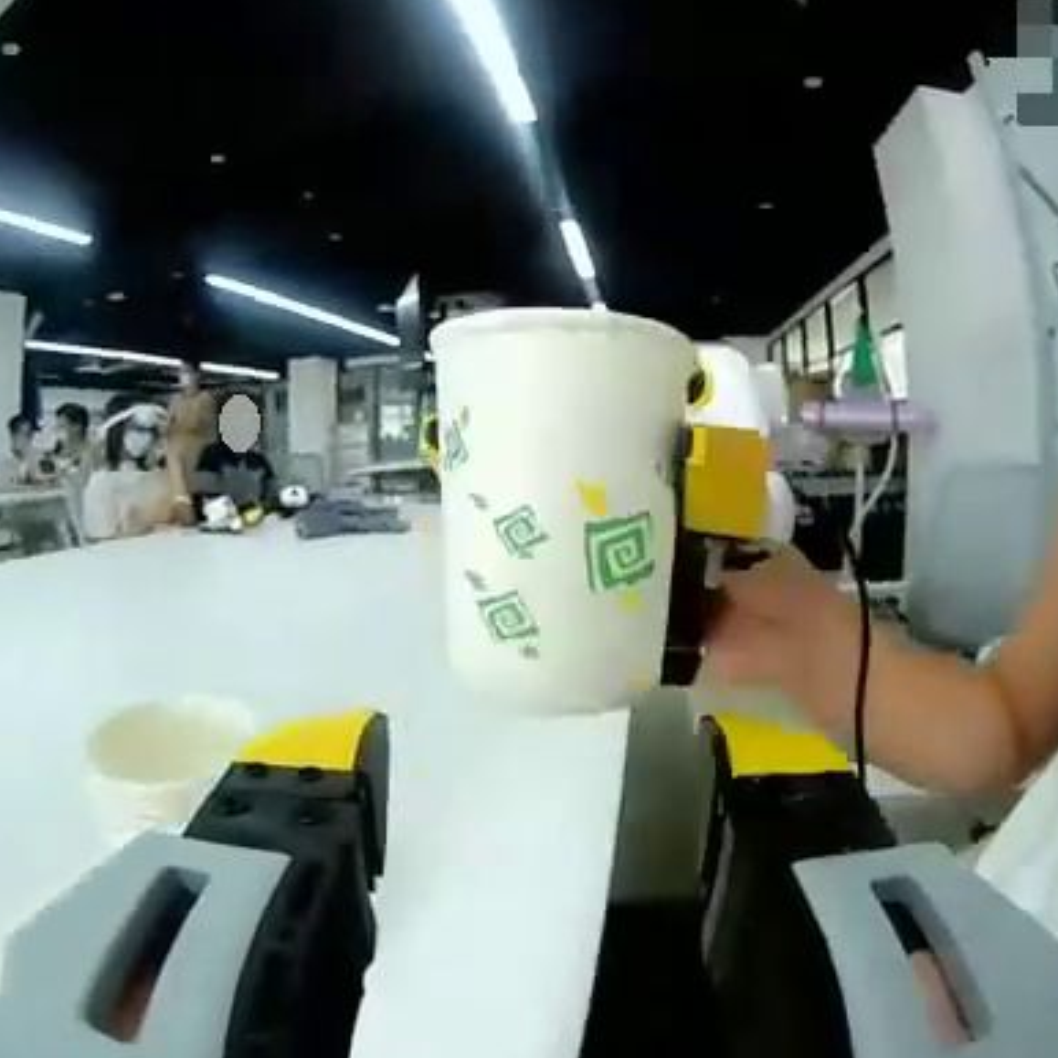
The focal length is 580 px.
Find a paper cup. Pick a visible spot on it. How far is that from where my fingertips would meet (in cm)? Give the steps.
Where the fingertips would meet: at (544, 679), depth ≈ 12.4 cm
Paper cup: at (557, 398), depth ≈ 10.6 cm
Forward = object depth - fingertip depth = 10.6 - 12.4 = -1.8 cm
Right of the fingertips ≈ 0.3 cm
Down from the fingertips ≈ -6.1 cm
Straight-line distance = sqrt(forward^2 + right^2 + down^2) = sqrt((-1.8)^2 + 0.3^2 + (-6.1)^2) = 6.4 cm
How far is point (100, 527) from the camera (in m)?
1.359
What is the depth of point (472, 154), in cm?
312.3
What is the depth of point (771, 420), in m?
0.262
